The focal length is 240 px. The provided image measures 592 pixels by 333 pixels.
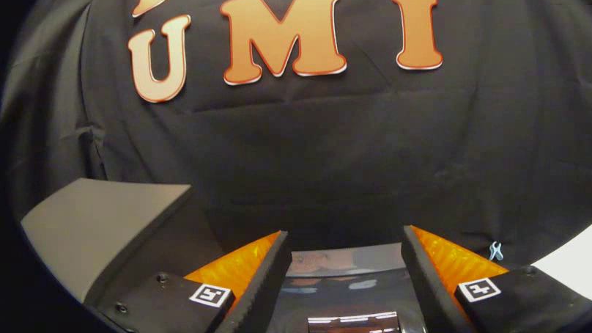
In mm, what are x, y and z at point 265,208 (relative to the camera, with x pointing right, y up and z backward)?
(-111, -172, -841)

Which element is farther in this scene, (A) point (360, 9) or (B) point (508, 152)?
(B) point (508, 152)

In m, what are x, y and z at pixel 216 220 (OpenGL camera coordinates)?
(-0.322, -0.248, -0.903)

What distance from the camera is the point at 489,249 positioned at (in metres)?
0.80

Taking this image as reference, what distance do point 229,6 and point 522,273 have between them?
0.87 m

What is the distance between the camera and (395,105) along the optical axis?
0.64 m

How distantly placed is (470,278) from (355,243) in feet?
2.80

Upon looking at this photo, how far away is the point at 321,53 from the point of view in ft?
1.98

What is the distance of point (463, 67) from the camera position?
0.55 metres

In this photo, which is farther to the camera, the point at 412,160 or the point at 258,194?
the point at 258,194

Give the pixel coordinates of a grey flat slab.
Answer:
[97, 224]

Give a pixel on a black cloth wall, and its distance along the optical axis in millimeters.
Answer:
[346,158], 722 millimeters

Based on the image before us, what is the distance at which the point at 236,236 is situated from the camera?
924mm

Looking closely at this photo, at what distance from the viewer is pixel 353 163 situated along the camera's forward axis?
0.73 meters

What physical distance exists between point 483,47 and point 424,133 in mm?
415

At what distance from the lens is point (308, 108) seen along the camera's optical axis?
673 mm

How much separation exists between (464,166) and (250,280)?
838mm

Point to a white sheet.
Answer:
(588, 268)

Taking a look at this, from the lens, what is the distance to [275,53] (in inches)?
24.31

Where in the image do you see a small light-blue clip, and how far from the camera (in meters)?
[495, 251], 0.761 meters

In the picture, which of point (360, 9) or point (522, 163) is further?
point (522, 163)
